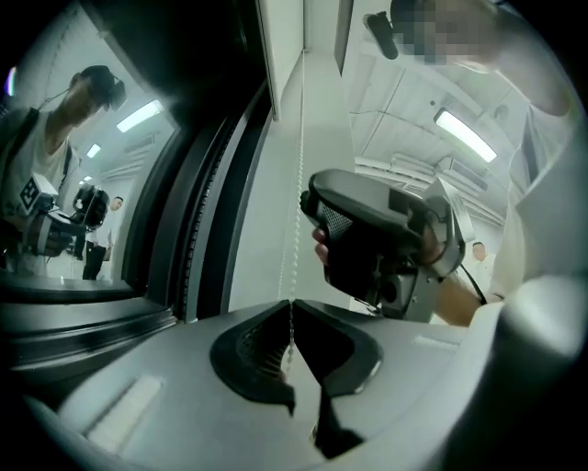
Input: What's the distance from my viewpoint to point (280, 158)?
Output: approx. 30.2 centimeters
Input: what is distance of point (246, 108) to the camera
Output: approx. 24.3 centimeters
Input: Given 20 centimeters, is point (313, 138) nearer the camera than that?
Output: nope
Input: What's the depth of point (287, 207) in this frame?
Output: approx. 27.5 centimeters
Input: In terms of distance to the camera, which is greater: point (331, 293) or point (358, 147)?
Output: point (358, 147)
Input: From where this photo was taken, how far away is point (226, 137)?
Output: approx. 22.3 centimeters
